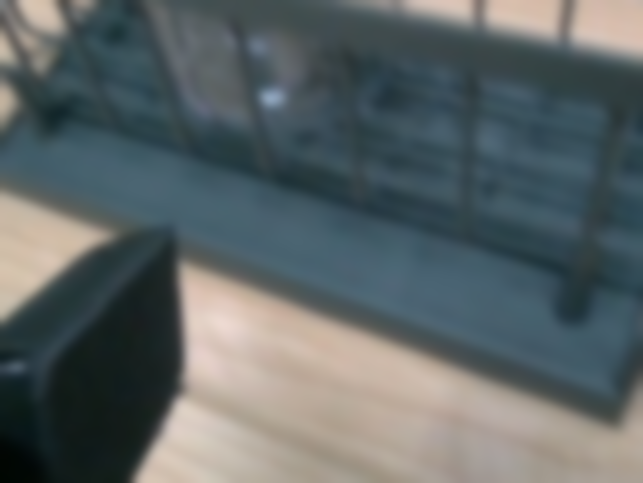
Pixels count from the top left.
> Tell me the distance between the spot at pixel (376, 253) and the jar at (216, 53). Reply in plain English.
Estimated: 7.6 centimetres.
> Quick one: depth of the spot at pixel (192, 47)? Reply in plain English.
It's 20.4 centimetres away.
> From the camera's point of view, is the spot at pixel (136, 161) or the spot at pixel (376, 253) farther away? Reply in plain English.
The spot at pixel (136, 161), by depth.
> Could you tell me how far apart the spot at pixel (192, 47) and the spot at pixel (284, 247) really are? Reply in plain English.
The distance is about 6.6 centimetres.
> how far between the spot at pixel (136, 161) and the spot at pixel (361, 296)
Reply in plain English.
It comes to 9.9 centimetres.
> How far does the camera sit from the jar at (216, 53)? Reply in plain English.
I'd say 20.1 centimetres.
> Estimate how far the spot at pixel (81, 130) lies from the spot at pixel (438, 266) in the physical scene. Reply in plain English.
~14.4 centimetres
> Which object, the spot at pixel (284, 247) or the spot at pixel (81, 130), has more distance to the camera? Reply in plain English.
The more distant is the spot at pixel (81, 130).
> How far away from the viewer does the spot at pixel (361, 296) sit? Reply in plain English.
19.1 centimetres or so.
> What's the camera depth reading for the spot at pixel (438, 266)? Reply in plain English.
The camera is 19.0 centimetres from the spot at pixel (438, 266).
